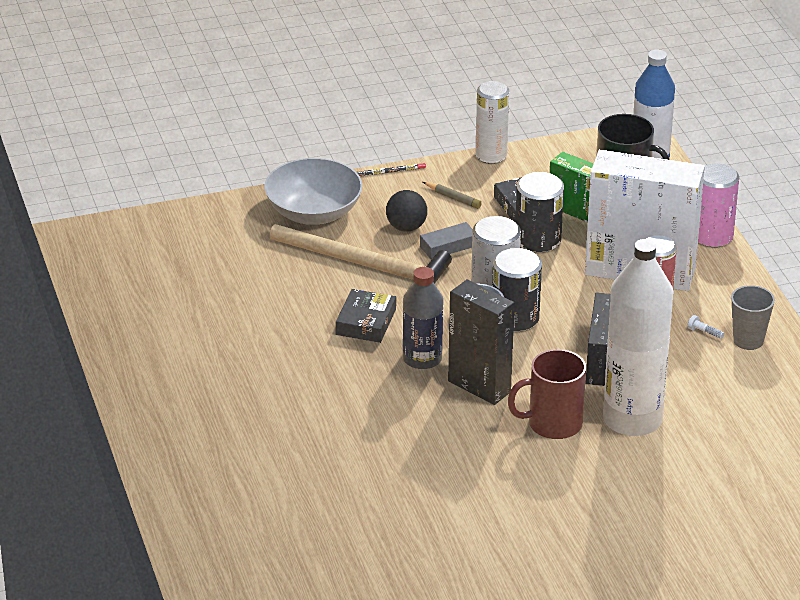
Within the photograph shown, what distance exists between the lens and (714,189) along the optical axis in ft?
14.14

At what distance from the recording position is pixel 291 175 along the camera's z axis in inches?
176.47

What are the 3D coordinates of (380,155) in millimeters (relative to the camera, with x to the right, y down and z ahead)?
(-43, -322, 6147)

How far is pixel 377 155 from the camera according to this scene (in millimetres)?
6147

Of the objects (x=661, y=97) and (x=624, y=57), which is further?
(x=624, y=57)

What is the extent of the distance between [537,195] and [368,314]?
1.111ft

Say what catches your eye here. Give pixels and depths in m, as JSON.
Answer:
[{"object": "can", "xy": [519, 284], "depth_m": 4.145}, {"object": "cup", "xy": [751, 315], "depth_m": 4.122}]

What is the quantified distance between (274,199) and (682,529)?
38.10 inches

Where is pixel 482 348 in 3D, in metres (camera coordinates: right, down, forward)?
(0.120, 0.071, 4.019)

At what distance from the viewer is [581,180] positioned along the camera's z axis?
439.4 cm

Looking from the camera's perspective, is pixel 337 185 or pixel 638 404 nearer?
pixel 638 404

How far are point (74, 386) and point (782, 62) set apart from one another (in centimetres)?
337.0

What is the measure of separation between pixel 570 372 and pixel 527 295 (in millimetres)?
191

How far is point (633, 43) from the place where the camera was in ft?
21.41

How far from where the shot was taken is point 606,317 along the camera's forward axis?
13.473ft

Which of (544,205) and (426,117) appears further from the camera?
(426,117)

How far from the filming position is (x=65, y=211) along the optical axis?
19.582 feet

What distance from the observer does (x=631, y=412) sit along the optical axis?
3.98 m
